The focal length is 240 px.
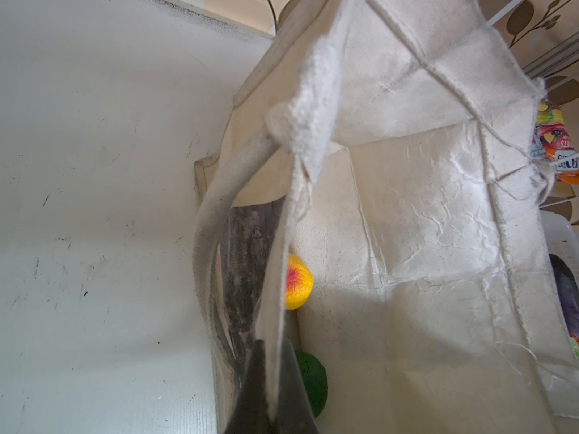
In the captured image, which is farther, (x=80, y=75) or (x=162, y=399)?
(x=80, y=75)

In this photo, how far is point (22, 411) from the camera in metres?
0.196

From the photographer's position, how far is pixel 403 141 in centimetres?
24.1

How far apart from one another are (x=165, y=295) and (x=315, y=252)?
20.5 cm

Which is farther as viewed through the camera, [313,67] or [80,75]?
[80,75]

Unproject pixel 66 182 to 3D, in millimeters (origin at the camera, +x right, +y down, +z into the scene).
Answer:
(-259, -38, 262)

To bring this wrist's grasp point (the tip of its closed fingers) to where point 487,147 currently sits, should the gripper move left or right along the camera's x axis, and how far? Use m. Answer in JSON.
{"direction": "right", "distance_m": 0.150}

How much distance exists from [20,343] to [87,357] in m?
0.059

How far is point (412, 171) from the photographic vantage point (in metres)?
0.247

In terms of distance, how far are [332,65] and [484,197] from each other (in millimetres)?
202

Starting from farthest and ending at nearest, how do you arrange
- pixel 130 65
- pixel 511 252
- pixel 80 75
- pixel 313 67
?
pixel 130 65 → pixel 80 75 → pixel 511 252 → pixel 313 67

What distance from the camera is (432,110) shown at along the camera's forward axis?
18.4 cm

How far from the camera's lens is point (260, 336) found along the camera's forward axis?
8.4 cm

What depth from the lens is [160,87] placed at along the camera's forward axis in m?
0.355

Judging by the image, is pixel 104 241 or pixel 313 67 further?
pixel 104 241

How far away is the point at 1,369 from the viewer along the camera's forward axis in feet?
0.647

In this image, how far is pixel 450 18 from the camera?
121 millimetres

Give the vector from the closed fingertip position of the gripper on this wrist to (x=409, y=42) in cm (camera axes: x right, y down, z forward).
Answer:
(7.0, -13.7, 4.1)

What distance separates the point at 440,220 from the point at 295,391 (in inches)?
9.19

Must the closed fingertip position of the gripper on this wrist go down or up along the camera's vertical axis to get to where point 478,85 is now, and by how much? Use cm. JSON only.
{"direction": "up", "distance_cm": 12.6}

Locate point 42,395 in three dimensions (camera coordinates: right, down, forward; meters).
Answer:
(-0.231, 0.156, 0.205)

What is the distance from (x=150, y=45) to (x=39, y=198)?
27.2 centimetres

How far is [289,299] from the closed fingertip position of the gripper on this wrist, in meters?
0.208

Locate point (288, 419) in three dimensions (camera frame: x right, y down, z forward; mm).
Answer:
(0, 47, 60)

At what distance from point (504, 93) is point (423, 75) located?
5.4cm

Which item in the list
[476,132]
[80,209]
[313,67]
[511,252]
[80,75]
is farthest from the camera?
[80,75]

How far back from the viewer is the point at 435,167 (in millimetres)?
228
